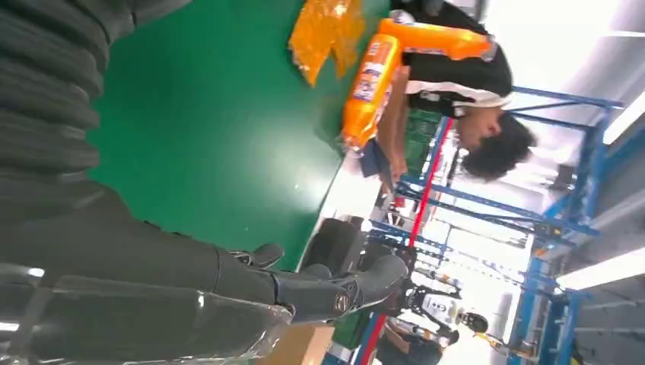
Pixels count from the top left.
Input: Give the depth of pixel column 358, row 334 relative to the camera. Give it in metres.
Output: 2.38 meters.
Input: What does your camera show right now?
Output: A sideways view of a green tabletop with orange bottles and a crumpled orange item near its edge, a dark robot arm in the foreground, and a dark-haired person beside the table.
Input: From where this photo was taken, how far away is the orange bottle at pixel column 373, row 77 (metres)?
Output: The orange bottle at pixel column 373, row 77 sits about 0.77 meters away.
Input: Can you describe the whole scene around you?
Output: The view is turned on its side and shows a green work surface with bright orange bottles and a crumpled orange item on it, with dark robotic parts along the left and bottom of the image. A person with dark hair and a dark top with white trim is at the table's edge. Behind them is a brightly lit industrial space with blue metal racks, a red strip and ceiling lights.
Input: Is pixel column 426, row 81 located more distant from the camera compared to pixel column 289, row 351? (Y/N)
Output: Y
